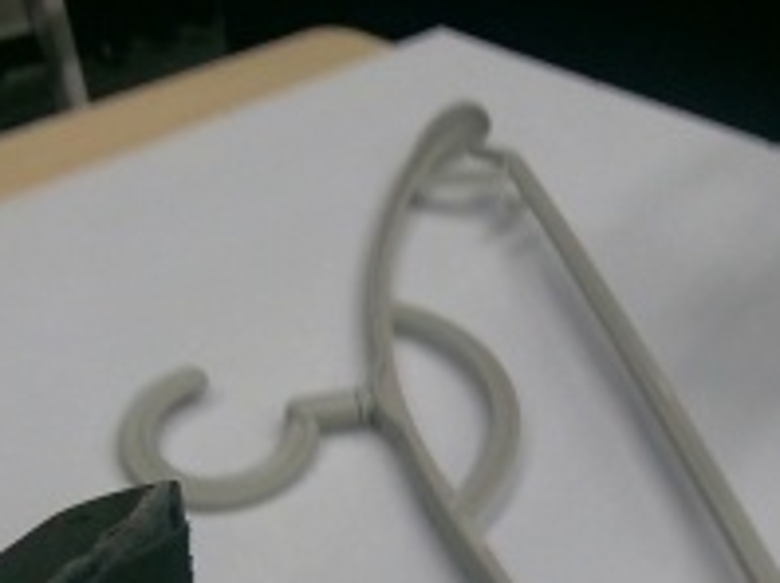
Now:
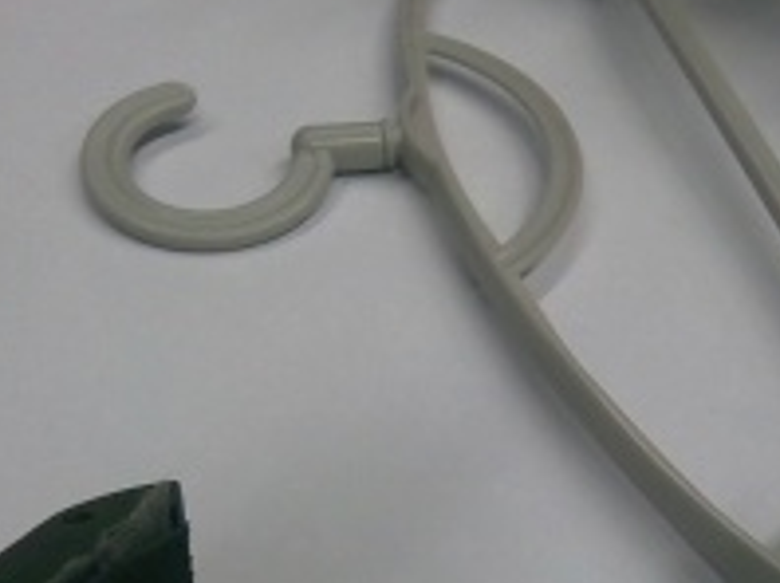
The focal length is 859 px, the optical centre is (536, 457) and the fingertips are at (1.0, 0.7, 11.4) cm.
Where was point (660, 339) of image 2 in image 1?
[584, 561]
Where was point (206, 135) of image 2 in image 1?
[216, 409]
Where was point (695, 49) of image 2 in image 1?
[603, 295]
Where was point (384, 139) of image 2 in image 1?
[358, 402]
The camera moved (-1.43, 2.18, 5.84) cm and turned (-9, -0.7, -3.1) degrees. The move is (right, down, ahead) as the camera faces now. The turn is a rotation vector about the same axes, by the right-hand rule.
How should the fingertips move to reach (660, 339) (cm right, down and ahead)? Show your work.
Match in image 1: (584, 561)
Lens distortion: small
With the camera's turn undone = (584, 561) rotated by (9, 0.7, 3.1) degrees = (592, 428)
Disparity in y = 428 - 339 = 89 px
Pixels from centre = 428 - 457 = -29 px
Depth = (focal length · move down - pixels from centre · move ahead) / disparity = (859 · 2.18 - (-29) · 5.84) / 89 = (1872.62 - (-169.36)) / 89 = 2041.98 / 89 = 22.9 cm
Right of the camera = (x - centre x) · depth / focal length = (660 - 536) · 22.9 / 859 = 3.3 cm
Down from the camera = (y - centre y) · depth / focal length = (339 - 457) · 22.9 / 859 = -3.1 cm
Offset = (right, down, depth) - fingertips = (3.3, -3.1, 22.9) - (1.0, 0.7, 11.4) = (2.3, -3.8, 11.5) cm
If I closed now, would that point be between the fingertips? no
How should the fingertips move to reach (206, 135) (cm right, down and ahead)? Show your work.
Match in image 1: (216, 409)
Lens distortion: small
With the camera's turn undone = (216, 409) rotated by (9, 0.7, 3.1) degrees = (228, 254)
Disparity in y = 254 - 135 = 119 px
Pixels from centre = 254 - 457 = -203 px
Depth = (focal length · move down - pixels from centre · move ahead) / disparity = (859 · 2.18 - (-203) · 5.84) / 119 = (1872.62 - (-1185.52)) / 119 = 3058.14 / 119 = 25.7 cm
Right of the camera = (x - centre x) · depth / focal length = (206 - 536) · 25.7 / 859 = -9.9 cm
Down from the camera = (y - centre y) · depth / focal length = (135 - 457) · 25.7 / 859 = -9.6 cm
Offset = (right, down, depth) - fingertips = (-9.9, -9.6, 25.7) - (1.0, 0.7, 11.4) = (-10.9, -10.3, 14.3) cm
If I closed now, would that point be between the fingertips? no
